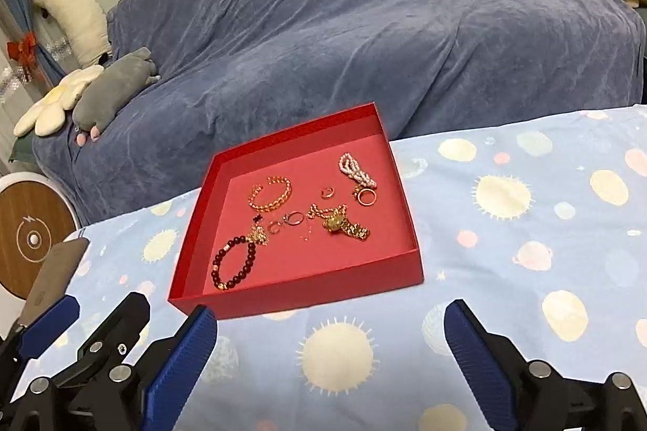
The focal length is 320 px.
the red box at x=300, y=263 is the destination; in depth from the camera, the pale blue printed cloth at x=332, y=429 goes farther
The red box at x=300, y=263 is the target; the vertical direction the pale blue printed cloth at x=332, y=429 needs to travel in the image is up.
